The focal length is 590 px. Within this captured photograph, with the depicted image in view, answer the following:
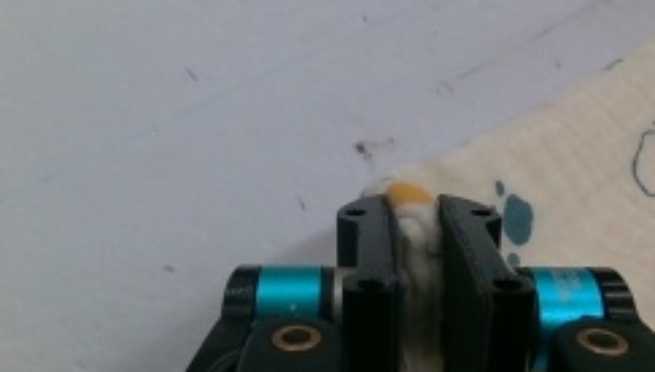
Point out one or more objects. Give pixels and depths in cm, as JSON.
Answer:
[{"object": "fabric", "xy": [648, 165], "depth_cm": 15.2}]

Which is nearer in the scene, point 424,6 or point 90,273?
point 90,273

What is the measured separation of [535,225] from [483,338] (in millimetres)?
71

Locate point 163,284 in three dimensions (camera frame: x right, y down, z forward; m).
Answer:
(-0.039, 0.024, 0.142)

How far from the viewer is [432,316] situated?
3.80 inches

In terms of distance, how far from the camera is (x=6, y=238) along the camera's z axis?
14.4 cm

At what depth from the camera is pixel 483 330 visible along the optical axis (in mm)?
75

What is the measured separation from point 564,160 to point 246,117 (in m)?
0.09

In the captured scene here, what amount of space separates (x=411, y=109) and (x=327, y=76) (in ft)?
0.09

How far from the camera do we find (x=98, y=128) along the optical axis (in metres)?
0.17

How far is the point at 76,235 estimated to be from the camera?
14.6cm

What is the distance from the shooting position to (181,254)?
147mm

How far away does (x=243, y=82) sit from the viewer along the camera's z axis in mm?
184

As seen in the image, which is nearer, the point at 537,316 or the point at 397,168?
the point at 537,316

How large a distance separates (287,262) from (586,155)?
84 mm

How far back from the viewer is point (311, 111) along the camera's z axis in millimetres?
180

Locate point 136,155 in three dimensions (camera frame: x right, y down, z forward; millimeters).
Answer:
(-52, -8, 163)

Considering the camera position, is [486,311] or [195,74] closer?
[486,311]
